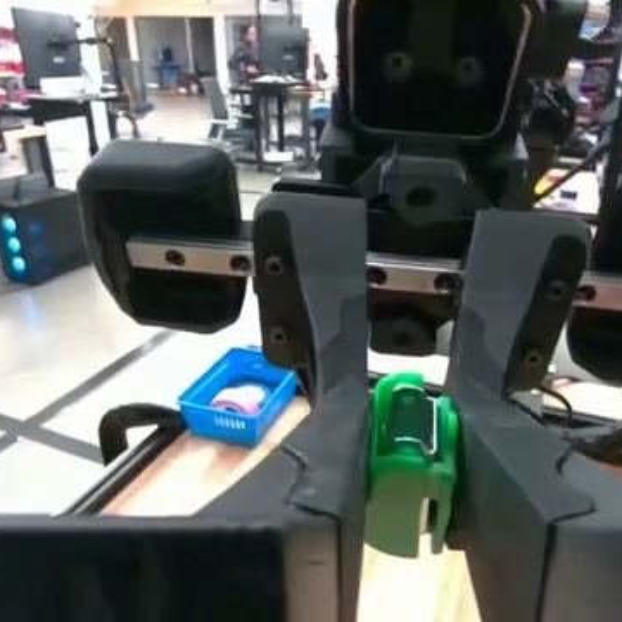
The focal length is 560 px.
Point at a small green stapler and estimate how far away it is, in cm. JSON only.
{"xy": [406, 453], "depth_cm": 9.0}
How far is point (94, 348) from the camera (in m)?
2.829
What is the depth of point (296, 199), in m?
0.146
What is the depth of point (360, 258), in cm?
14.4
